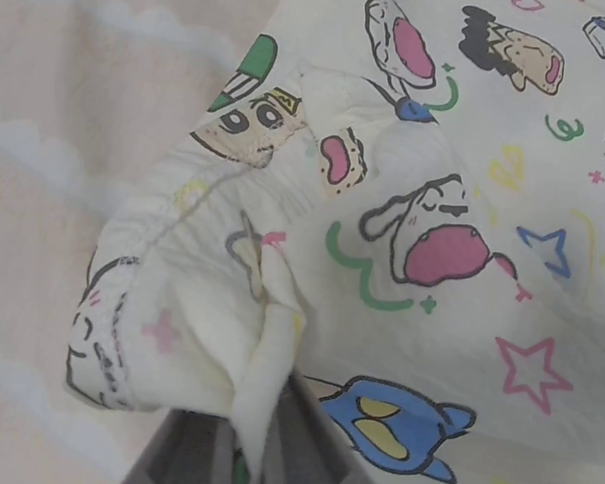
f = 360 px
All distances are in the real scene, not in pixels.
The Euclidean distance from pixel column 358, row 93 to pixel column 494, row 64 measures 8 cm.
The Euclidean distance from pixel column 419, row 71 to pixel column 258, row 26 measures 7 cm.
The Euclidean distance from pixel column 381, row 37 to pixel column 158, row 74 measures 9 cm.
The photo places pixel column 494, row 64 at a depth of 13 cm.
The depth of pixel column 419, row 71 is 13 cm.
